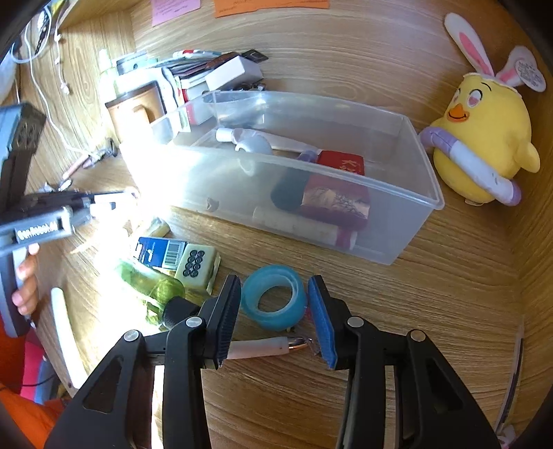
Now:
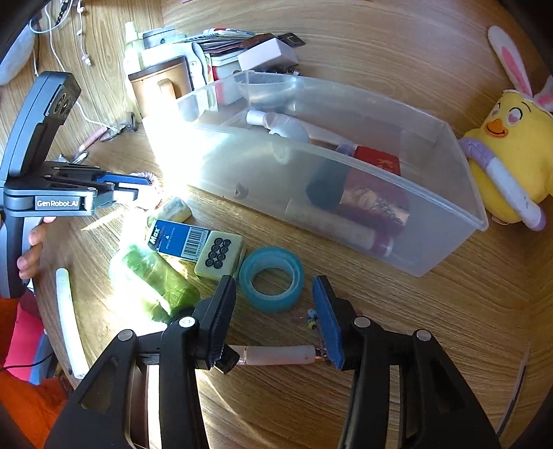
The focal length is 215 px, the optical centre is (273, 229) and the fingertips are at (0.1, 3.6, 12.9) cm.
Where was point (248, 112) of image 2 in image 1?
[217, 130]
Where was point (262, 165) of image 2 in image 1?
[231, 178]
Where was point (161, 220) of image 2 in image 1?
[143, 237]
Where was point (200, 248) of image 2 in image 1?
[179, 259]
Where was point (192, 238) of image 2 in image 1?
[171, 250]
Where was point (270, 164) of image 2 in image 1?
[238, 177]
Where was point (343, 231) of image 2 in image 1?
[307, 230]
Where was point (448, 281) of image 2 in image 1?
[422, 266]
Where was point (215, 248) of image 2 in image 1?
[190, 259]
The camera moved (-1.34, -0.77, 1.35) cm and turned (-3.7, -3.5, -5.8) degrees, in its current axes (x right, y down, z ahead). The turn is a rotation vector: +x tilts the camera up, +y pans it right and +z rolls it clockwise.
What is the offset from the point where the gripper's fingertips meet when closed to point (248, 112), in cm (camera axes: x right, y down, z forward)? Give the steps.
In image 1: (217, 130)
Lens distortion: too large to triangulate
Depth: about 24.9 cm
Right of the camera: about -3.2 cm
Down from the camera: about -15.3 cm
From the fingertips = (right, down, depth) - fingertips = (-3.2, -15.3, 24.9) - (0.1, 3.6, 12.9) = (-3.3, -18.9, 12.0) cm
Between the fingers? no
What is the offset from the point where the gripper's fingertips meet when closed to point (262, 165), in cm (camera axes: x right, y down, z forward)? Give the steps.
In image 1: (231, 178)
Lens distortion: too large to triangulate
Depth: about 12.8 cm
Right of the camera = (x - centre x) * depth / focal length = (262 - 273) * 12.8 / 215 = -0.7 cm
Down from the camera = (y - centre y) * depth / focal length = (165 - 229) * 12.8 / 215 = -3.8 cm
From the fingertips = (right, down, depth) - fingertips = (-0.7, -3.8, 12.8) - (0.1, 3.6, 12.9) = (-0.8, -7.4, -0.1) cm
Between the fingers? no
